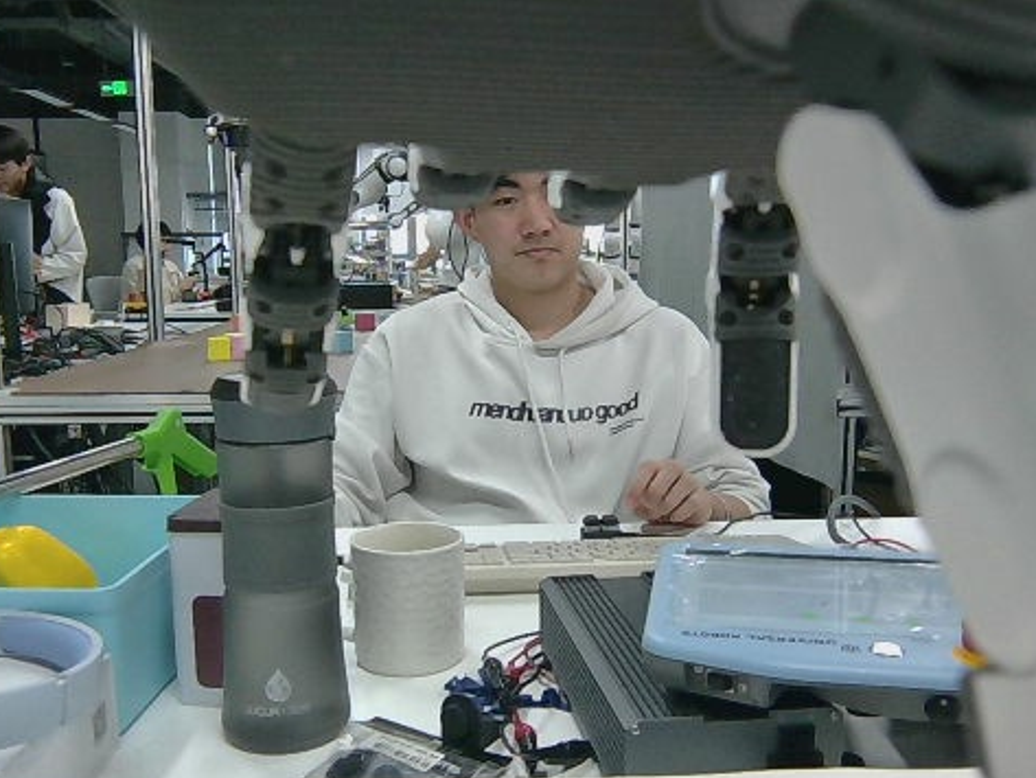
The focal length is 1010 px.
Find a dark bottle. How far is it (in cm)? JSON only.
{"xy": [279, 570], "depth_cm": 60.6}
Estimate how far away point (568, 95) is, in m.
0.092
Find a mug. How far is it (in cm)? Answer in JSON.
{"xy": [406, 599], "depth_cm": 71.8}
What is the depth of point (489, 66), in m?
0.089
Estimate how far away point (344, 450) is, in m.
1.386
